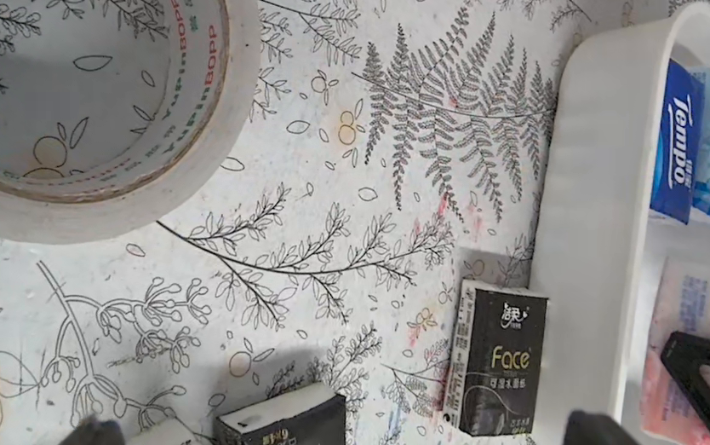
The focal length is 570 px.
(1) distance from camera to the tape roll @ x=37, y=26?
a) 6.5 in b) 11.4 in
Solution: a
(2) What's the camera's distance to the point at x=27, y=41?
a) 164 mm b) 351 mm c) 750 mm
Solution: a
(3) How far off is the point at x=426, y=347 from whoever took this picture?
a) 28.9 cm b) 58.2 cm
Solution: a
